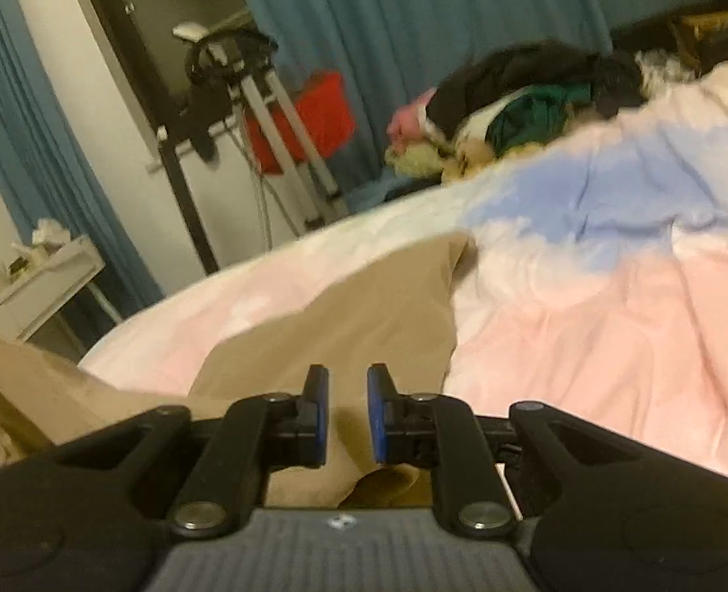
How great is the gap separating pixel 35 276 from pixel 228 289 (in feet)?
3.92

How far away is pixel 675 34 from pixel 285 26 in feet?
4.14

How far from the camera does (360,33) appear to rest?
1.44 meters

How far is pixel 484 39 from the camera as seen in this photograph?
4.628 feet

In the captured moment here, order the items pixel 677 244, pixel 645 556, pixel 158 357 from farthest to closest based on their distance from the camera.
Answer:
pixel 158 357 > pixel 677 244 > pixel 645 556

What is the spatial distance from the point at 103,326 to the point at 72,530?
2154mm

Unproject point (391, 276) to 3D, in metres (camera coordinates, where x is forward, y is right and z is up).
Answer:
(0.460, 0.026, 0.019)

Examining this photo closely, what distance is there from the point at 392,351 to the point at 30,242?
203.0cm

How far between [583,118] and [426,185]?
469 mm

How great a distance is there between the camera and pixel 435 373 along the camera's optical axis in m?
0.34

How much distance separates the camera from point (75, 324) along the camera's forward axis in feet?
6.18

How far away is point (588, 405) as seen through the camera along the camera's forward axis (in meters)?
0.27

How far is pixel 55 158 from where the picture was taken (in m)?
1.65

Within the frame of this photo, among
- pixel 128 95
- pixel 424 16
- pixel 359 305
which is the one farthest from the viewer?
pixel 128 95

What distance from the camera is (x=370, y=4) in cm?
137.9

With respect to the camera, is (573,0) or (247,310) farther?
(573,0)

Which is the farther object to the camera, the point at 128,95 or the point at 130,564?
the point at 128,95

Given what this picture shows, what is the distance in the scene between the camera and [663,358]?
0.862 feet

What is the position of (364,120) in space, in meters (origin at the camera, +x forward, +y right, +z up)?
(1.535, 0.004, 0.578)

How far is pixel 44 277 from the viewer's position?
1435 millimetres

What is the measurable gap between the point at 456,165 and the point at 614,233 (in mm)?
911

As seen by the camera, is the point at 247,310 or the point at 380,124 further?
the point at 380,124

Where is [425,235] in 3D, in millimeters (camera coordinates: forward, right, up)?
(560, 71, 70)
